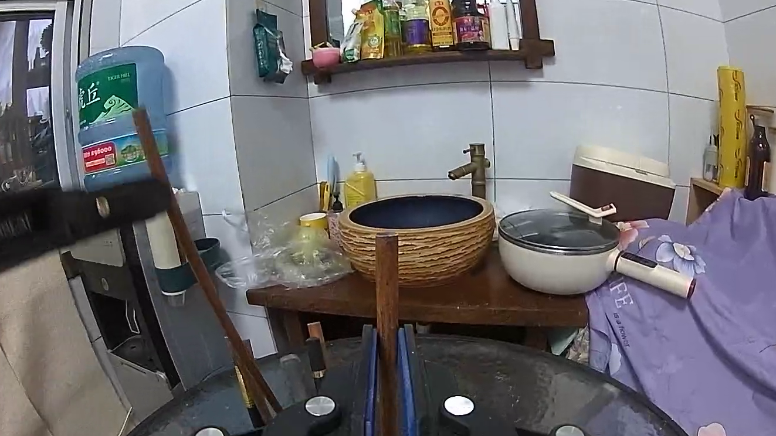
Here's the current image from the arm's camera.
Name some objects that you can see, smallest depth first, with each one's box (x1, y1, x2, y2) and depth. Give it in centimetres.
blue water jug: [75, 46, 171, 190]; 60.2 cm
white electric pot: [499, 192, 696, 298]; 63.0 cm
round textured basin: [340, 195, 496, 286]; 72.9 cm
clear plastic bag: [216, 211, 353, 289]; 88.5 cm
yellow soap bottle: [344, 152, 377, 208]; 110.0 cm

